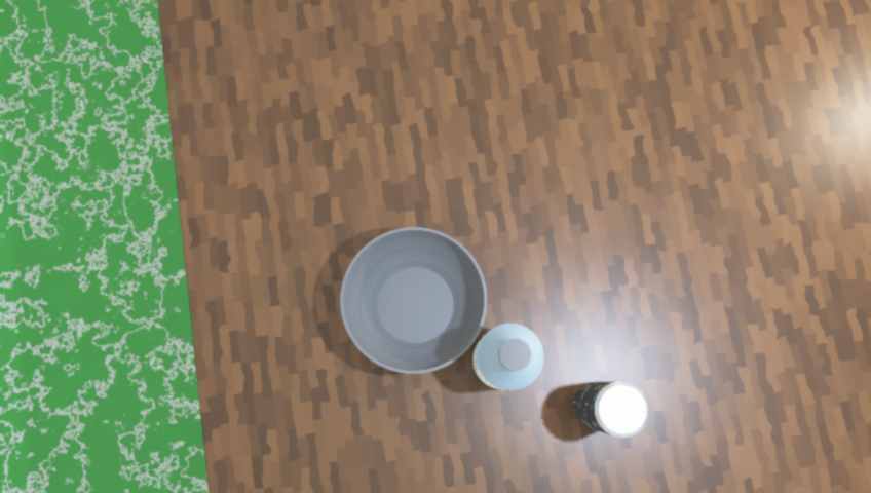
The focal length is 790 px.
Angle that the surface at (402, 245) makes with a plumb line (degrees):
30
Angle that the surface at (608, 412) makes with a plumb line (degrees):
90
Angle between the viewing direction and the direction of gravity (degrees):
10
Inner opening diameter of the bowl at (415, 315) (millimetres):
151
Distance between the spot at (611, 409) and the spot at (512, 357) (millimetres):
114
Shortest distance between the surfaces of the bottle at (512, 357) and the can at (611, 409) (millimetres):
58
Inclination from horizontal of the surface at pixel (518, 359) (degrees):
0
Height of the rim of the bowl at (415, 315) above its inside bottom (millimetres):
63
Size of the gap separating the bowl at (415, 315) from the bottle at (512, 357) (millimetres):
5
